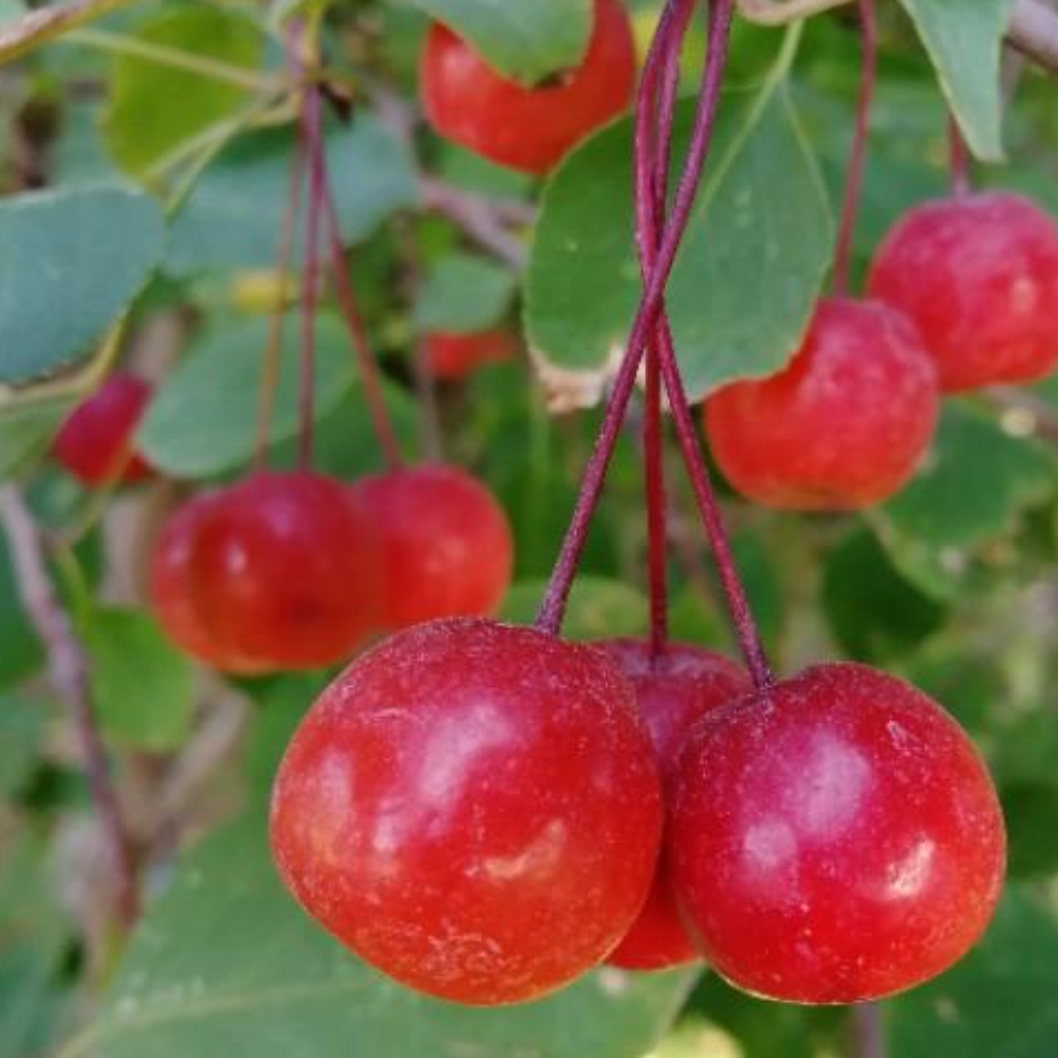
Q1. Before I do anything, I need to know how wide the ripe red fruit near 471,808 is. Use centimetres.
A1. About 2.0 centimetres, judging by the image.

